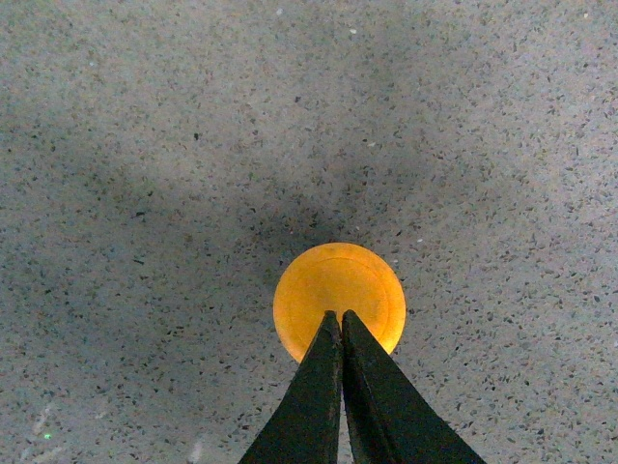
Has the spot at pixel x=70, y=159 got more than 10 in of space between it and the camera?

No

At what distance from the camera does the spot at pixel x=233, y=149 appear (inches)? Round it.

Somewhere near 7 in.

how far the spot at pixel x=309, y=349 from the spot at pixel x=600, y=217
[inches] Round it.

7 in or so.

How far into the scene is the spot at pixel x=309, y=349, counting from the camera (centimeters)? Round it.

Roughly 8 cm from the viewpoint.

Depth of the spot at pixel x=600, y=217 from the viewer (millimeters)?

The camera is 175 mm from the spot at pixel x=600, y=217.

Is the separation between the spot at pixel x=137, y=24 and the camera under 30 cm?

Yes

